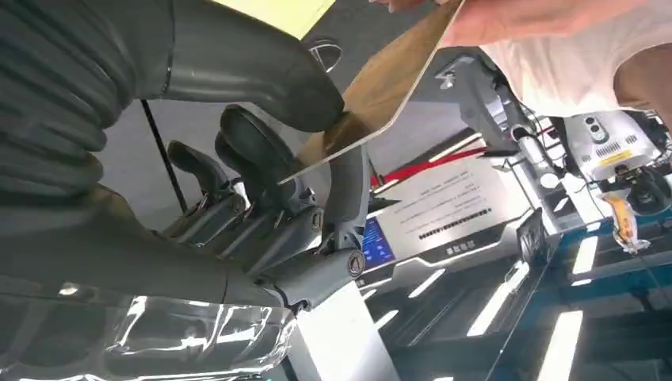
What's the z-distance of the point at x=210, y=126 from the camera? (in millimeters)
About 2320 millimeters
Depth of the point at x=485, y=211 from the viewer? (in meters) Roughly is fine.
About 6.98 meters
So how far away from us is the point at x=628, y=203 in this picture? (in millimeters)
About 1626 millimeters
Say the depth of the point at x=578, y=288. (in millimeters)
About 3942 millimeters
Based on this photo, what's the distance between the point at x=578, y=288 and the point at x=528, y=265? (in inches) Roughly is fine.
About 26 inches
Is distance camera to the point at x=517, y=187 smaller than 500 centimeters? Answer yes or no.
No
